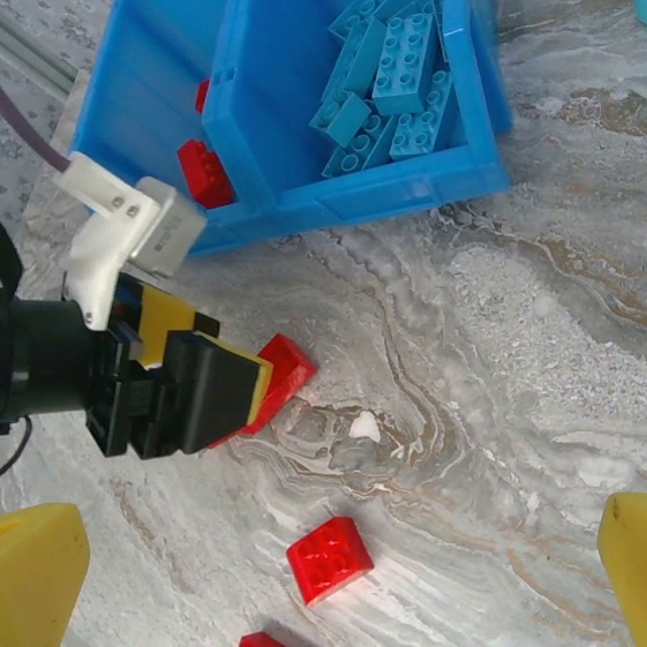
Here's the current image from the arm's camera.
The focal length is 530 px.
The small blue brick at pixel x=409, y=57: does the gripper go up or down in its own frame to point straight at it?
up
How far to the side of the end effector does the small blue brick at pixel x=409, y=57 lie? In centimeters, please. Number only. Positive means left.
-4.7
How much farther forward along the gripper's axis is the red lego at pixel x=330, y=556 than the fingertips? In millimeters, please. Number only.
139
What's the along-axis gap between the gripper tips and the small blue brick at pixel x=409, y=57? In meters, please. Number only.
0.313
